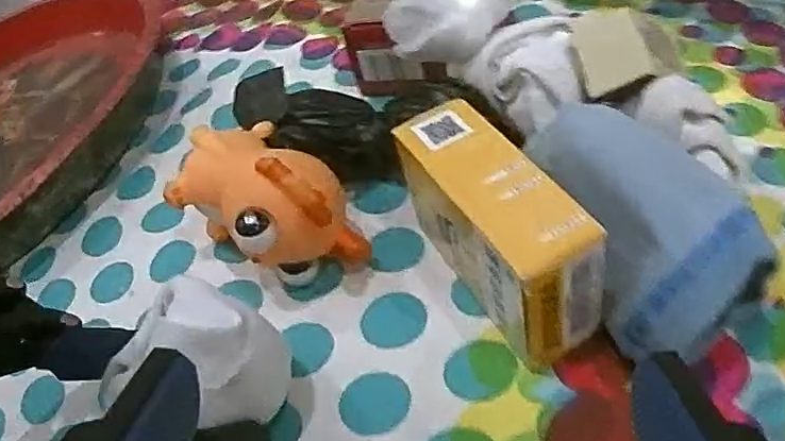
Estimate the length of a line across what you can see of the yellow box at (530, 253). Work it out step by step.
Physical size ≈ 9.6 cm
Opposite edges: (424, 114), (591, 333)
Size in the image = √((591 − 424)² + (333 − 114)²) = 275 px
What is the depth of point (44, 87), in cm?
44.5
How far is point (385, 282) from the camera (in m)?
0.25
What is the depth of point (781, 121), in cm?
26.7
